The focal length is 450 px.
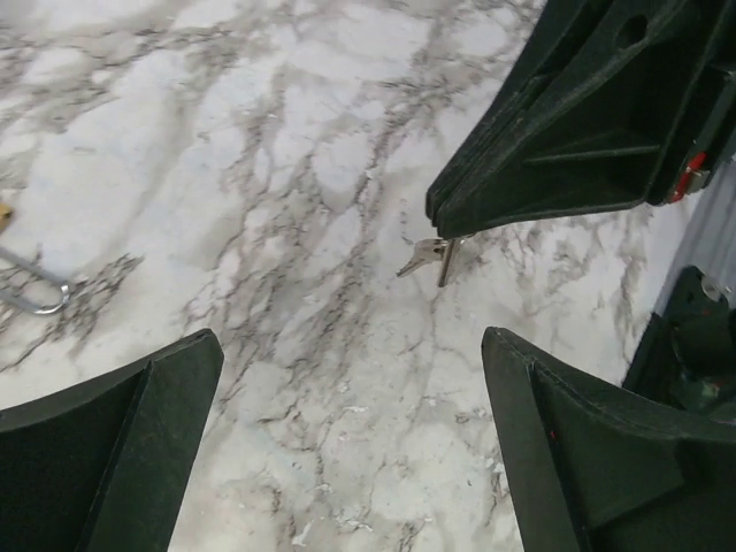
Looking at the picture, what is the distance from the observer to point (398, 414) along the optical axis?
33.7 cm

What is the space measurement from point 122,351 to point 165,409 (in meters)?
0.201

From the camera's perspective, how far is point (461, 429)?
354mm

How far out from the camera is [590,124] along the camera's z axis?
0.154 m

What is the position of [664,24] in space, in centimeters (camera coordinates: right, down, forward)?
(8.2, -7.2, 12.5)

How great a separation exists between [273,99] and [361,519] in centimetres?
32.5

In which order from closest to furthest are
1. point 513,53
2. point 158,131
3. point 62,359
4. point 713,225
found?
1. point 62,359
2. point 158,131
3. point 513,53
4. point 713,225

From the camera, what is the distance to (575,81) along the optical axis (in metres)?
0.138

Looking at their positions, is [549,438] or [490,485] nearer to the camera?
[549,438]

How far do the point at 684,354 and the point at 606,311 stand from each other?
0.090 metres

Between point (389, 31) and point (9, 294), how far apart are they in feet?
1.250

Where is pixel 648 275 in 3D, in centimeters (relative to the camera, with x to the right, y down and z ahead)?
(30.1, -0.7, 48.8)

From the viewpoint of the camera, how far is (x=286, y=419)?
30.6 centimetres

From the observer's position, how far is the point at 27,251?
0.273 m

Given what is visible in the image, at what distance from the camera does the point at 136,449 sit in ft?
0.311

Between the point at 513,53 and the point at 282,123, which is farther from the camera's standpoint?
the point at 513,53

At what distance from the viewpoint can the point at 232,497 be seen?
0.922ft

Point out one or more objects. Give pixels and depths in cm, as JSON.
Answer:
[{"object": "small silver key", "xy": [431, 257], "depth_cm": 18.7}]
